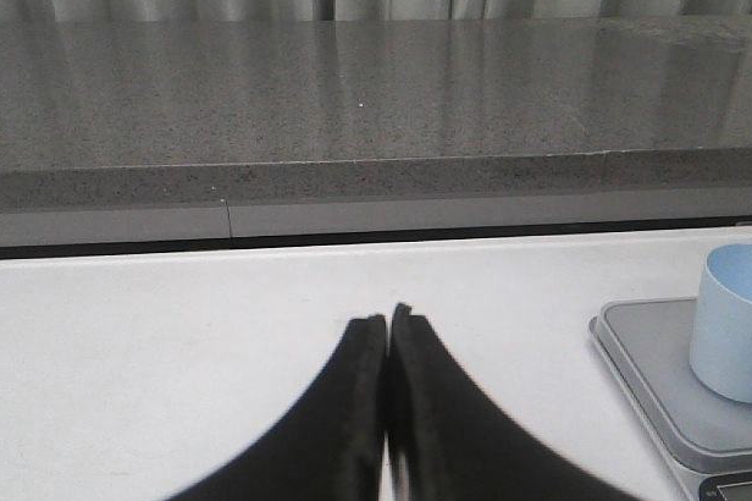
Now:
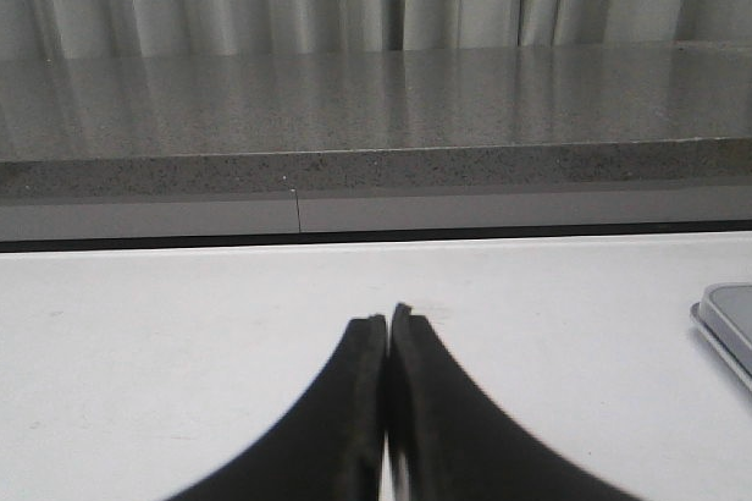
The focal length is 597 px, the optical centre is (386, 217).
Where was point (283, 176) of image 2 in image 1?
[212, 187]
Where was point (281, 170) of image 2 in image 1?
[210, 181]
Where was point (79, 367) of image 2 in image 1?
[14, 398]
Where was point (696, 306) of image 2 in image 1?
[594, 320]
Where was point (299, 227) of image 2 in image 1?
[229, 233]
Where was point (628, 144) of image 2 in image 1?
[543, 157]
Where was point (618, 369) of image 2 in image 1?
[523, 383]
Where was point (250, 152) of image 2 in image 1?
[178, 163]
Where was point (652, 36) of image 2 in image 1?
[578, 12]
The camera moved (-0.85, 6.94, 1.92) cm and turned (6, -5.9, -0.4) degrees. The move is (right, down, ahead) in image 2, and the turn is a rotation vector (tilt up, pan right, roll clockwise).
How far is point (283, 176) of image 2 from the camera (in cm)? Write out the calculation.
In image 1: (212, 187)
Lens distortion: small
Corrected for the turn = (212, 187) rotated by (-6, 5.9, 0.4) degrees = (277, 249)
Parallax in y = 249 - 176 = 73 px
Pixels from centre = 249 - 217 = 32 px
Depth = (focal length * move down - pixels from centre * move ahead) / parallax = (597 * 6.94 - 32 * 1.92) / 73 = (4143.18 - 61.44) / 73 = 4081.74 / 73 = 55.9 cm
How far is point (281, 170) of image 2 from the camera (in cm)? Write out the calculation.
In image 1: (210, 181)
Lens distortion: small
Corrected for the turn = (210, 181) rotated by (-6, 5.9, 0.4) degrees = (275, 243)
Parallax in y = 243 - 170 = 73 px
Pixels from centre = 243 - 217 = 26 px
Depth = (focal length * move down - pixels from centre * move ahead) / parallax = (597 * 6.94 - 26 * 1.92) / 73 = (4143.18 - 49.92) / 73 = 4093.26 / 73 = 56.1 cm
